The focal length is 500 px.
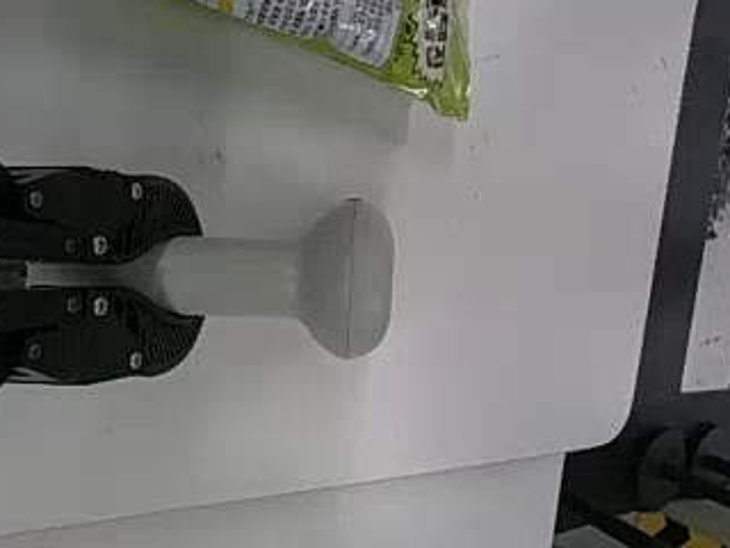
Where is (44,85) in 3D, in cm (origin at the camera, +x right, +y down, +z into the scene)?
(-12.9, -7.6, 19.4)

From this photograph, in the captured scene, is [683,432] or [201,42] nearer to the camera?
[201,42]

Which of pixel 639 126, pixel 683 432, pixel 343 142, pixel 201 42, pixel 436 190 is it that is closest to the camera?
pixel 201 42

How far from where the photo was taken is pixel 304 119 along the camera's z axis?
25.2 cm

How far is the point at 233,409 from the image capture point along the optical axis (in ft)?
0.827

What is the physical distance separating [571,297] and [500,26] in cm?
19.9

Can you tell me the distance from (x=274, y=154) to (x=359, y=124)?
5.2cm

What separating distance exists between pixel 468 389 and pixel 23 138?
0.283 m

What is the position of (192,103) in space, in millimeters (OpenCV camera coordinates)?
(-79, -78, 224)

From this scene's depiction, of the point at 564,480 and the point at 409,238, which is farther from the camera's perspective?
the point at 564,480

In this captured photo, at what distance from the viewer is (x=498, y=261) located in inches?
13.14

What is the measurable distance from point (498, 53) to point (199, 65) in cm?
18.9

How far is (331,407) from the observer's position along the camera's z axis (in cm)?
28.2

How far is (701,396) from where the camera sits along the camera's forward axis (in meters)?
2.082

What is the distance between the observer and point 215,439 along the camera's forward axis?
0.818ft

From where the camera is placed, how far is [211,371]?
0.798ft

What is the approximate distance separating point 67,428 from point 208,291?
9.8 cm

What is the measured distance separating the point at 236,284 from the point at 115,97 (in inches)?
3.96

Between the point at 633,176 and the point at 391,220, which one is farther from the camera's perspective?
the point at 633,176

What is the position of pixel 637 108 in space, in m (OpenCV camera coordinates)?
(0.215, -0.131, 0.393)

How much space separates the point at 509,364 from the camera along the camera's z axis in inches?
13.87

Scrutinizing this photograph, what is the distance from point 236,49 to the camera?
0.230 meters

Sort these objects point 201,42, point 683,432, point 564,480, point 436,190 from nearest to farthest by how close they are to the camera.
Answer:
point 201,42 → point 436,190 → point 564,480 → point 683,432
